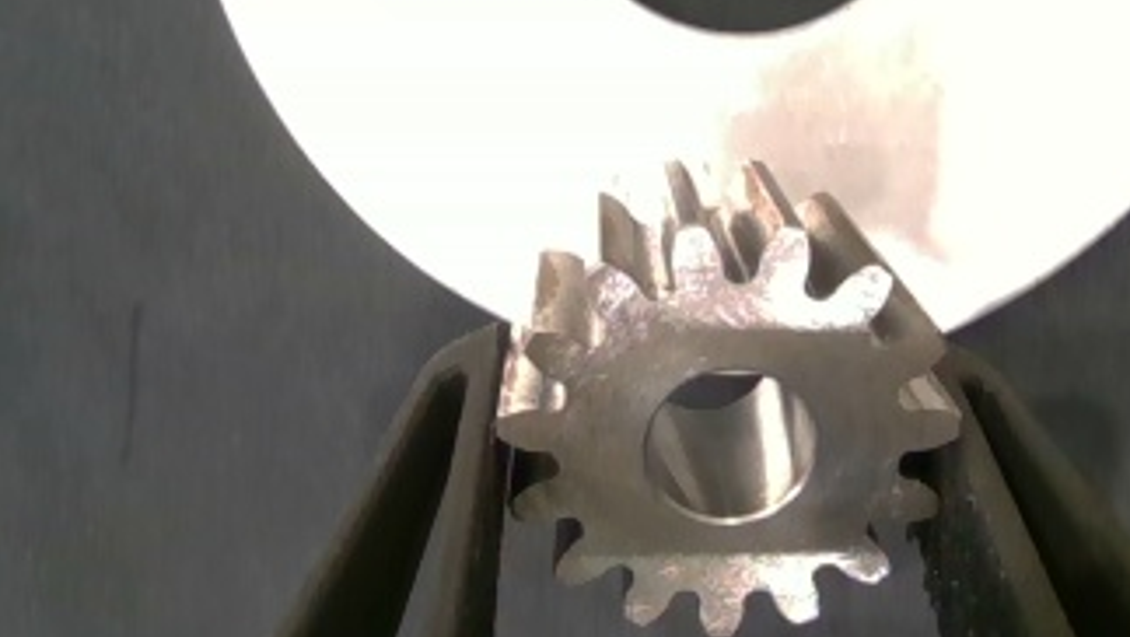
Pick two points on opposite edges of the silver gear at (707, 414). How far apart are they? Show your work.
Real span: about 3.7 cm
Edge pixels: (565, 529), (888, 271)
Apparent span = sqrt((888 - 565)^2 + (529 - 271)^2) = 413 px
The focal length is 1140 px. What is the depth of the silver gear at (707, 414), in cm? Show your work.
Distance from the camera = focal length * real span / apparent span = 1140 * 3.7 / 413 = 10.2 cm
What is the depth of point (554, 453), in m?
0.104
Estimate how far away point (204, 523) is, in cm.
17.2
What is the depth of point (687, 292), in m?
0.096
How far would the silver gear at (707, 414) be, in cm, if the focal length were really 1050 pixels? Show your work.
Distance from the camera = focal length * real span / apparent span = 1050 * 3.7 / 413 = 9.4 cm
